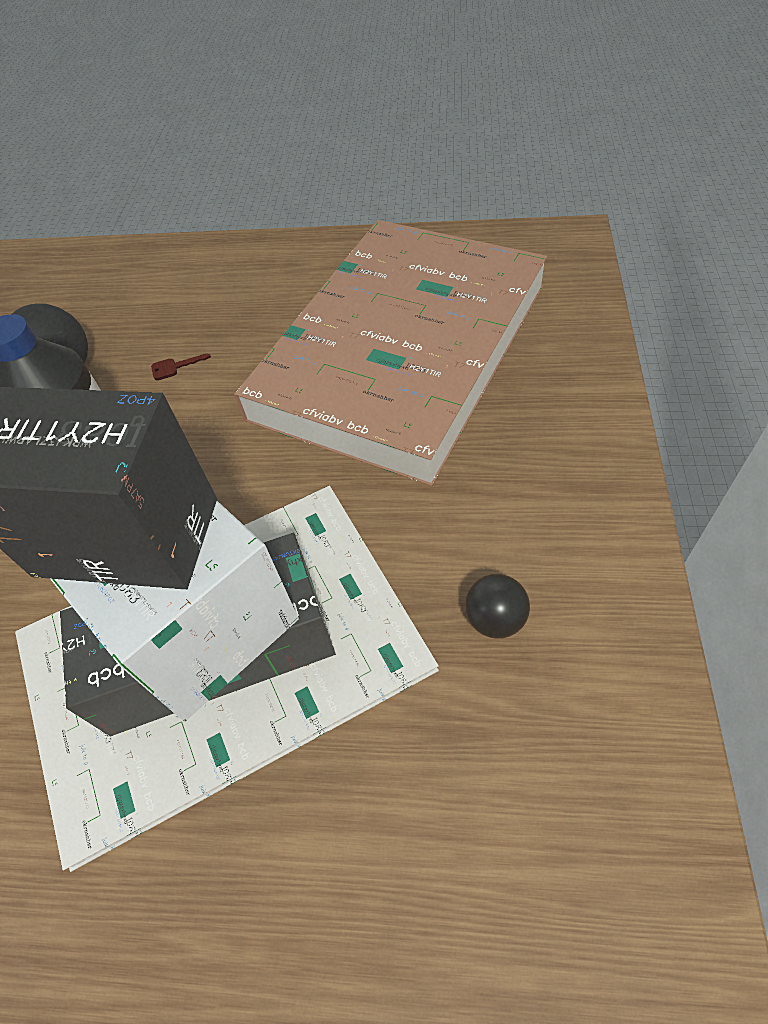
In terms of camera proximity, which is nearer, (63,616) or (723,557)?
(63,616)

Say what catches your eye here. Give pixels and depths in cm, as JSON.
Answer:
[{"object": "book", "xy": [396, 348], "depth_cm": 52.5}, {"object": "ball", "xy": [497, 606], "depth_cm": 38.5}]

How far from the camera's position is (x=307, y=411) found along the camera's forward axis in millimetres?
494

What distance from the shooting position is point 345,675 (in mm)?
399

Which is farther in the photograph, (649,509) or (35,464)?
(649,509)

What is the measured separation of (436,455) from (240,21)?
3817 millimetres

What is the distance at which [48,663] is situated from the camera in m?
0.421

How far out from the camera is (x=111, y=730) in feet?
1.258

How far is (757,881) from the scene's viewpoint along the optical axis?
92.9cm

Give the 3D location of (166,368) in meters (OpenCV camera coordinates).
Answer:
(-0.193, -0.127, 0.577)

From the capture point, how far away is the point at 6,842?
1.215 ft

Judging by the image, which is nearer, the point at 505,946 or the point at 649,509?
the point at 505,946

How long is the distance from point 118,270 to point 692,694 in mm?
647

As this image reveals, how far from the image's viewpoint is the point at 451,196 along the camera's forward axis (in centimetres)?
226.2

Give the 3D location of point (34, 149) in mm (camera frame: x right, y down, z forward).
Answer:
(-1458, -1513, 2719)

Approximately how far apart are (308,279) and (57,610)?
38.0 cm

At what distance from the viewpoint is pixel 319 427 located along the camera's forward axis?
0.496 m

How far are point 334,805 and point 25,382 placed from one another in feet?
1.078
